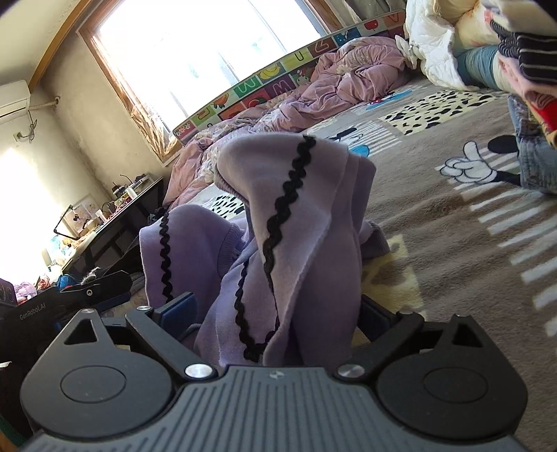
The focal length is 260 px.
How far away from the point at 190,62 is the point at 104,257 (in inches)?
64.43

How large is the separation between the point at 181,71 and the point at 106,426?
195.3cm

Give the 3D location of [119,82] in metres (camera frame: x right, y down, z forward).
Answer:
(-1.191, -1.159, 1.466)

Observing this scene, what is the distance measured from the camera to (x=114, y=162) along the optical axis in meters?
1.850

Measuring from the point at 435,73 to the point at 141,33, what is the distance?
191.4 cm

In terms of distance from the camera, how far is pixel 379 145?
486mm

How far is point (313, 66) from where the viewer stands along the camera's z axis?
51.21 inches

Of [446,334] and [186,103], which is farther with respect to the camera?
[186,103]

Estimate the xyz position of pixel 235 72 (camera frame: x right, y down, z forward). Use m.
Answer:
(-0.266, -1.078, 1.473)

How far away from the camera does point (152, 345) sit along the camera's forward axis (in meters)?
0.067

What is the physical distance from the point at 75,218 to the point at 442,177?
216.8 cm

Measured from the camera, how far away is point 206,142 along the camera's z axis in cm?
145.6

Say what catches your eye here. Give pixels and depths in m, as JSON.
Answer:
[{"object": "cluttered desk", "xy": [114, 216], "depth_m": 1.482}]

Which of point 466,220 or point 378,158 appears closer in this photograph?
point 466,220

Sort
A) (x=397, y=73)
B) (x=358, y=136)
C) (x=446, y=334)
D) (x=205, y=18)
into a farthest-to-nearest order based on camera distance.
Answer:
(x=205, y=18)
(x=397, y=73)
(x=358, y=136)
(x=446, y=334)

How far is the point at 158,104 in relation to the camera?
1604 mm

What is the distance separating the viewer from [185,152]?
59.33 inches

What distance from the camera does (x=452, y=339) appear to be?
0.066m
